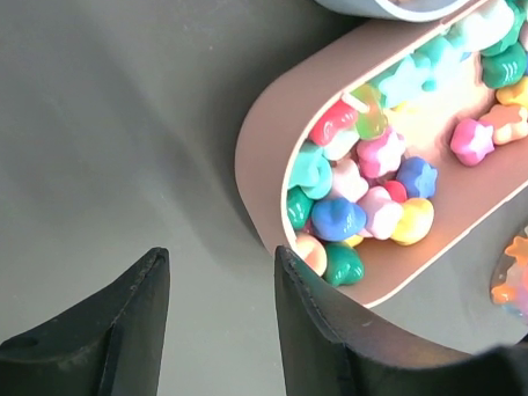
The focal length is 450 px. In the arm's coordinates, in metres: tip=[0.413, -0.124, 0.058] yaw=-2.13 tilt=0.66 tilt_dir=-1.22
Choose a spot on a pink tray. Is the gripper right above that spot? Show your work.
Pink tray: pixel (283, 116)
Spot straight below the gripper: (177, 215)
Error right in the picture ≈ 0.027 m
Error up in the picture ≈ 0.043 m
Picture right, in the arm's axes = (cos(yaw), sin(yaw)) = (cos(-2.13), sin(-2.13)) = (-0.531, -0.848)
Picture up, in the arm's axes = (-sin(yaw), cos(yaw)) = (0.848, -0.531)
Move = error right × picture right + error up × picture up = 0.027 × (-0.531, -0.848) + 0.043 × (0.848, -0.531) = (0.022, -0.046) m
Target = tip + move = (0.413, -0.124) + (0.022, -0.046) = (0.435, -0.170) m
Length of the move = √(0.022² + (-0.046)²) = 0.051 m
Lined up (within 0.02 m)? 0.051 ≥ 0.02, so no
